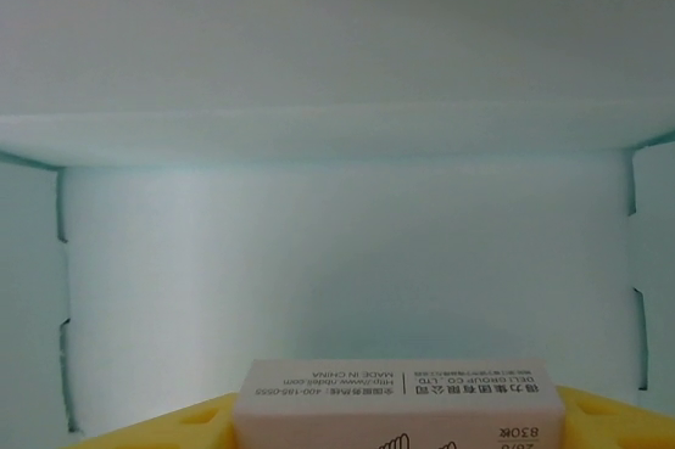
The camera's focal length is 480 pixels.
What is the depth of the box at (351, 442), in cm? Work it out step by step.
Real size ~ 5.0 cm
Edge pixels: (238, 442), (559, 442)
Size in pixels = 559 - 238 = 321 px
Distance = focal length * real size / size in pixels = 480 * 5.0 / 321 = 7.5 cm
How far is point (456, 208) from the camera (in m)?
0.120
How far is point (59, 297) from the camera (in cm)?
10.8
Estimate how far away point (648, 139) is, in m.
0.118
